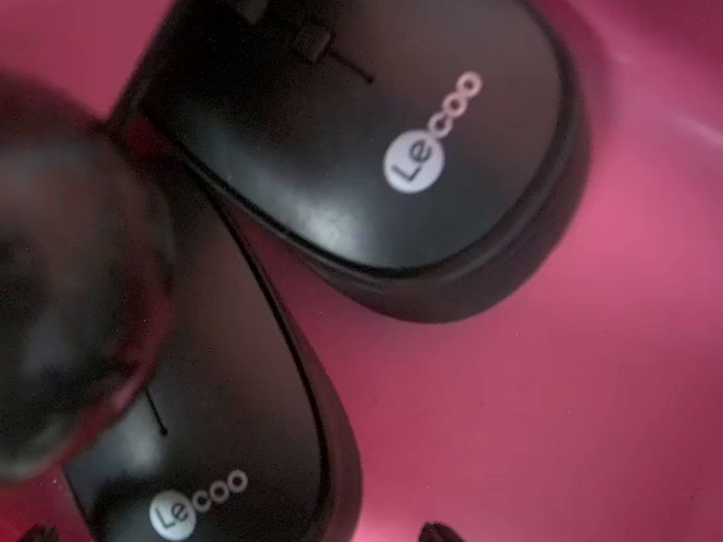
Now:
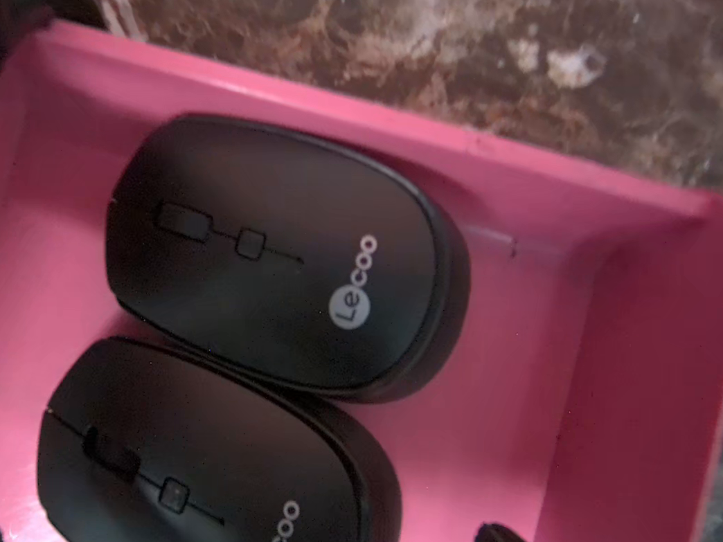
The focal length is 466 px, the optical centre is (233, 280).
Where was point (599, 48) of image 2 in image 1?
out of view
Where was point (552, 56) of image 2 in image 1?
out of view
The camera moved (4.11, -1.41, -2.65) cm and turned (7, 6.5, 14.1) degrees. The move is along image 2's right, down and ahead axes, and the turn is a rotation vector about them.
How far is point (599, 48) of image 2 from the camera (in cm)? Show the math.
In image 1: out of view, so can't triangulate
Depth ≈ 14.5 cm
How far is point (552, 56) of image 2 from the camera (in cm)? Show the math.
In image 1: out of view, so can't triangulate
Depth ≈ 14.6 cm
